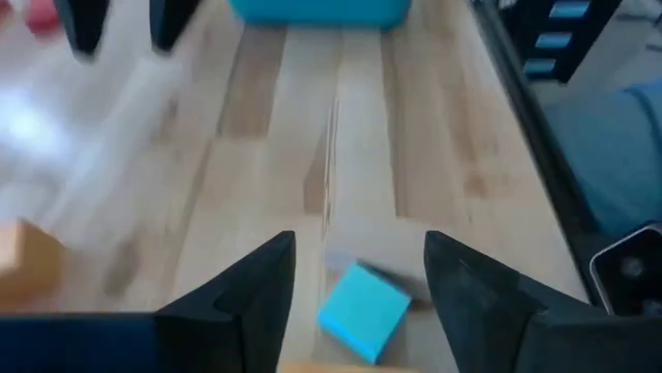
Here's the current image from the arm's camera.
1. What about the teal block, within 0.057 m of the jaw tips?
yes
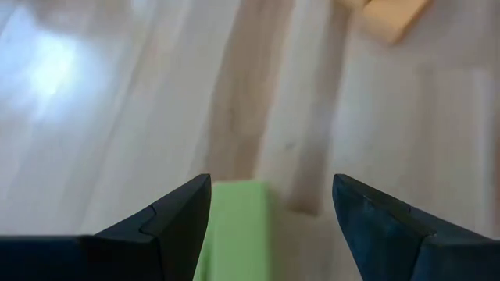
2. What about the light green block at pixel 235,229, within 0.1 m of the jaw tips?
yes
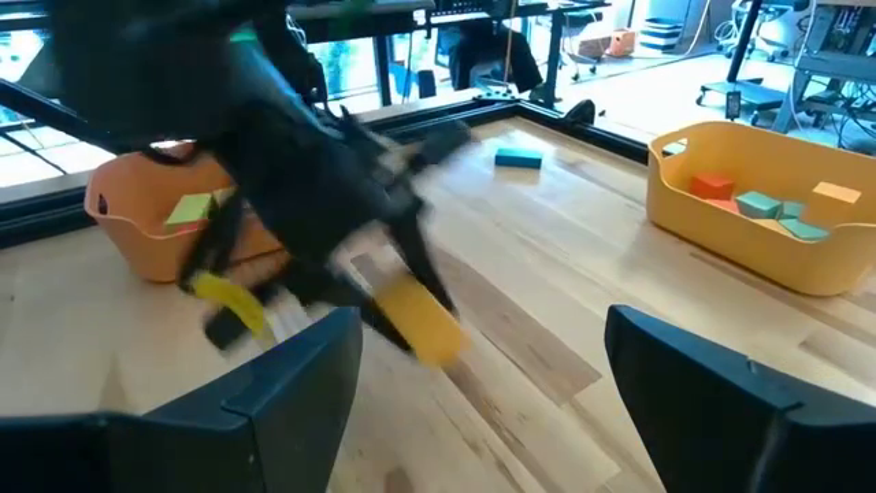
3. What about the orange bin at pixel 130,225, within 0.2 m of the jaw tips?
no
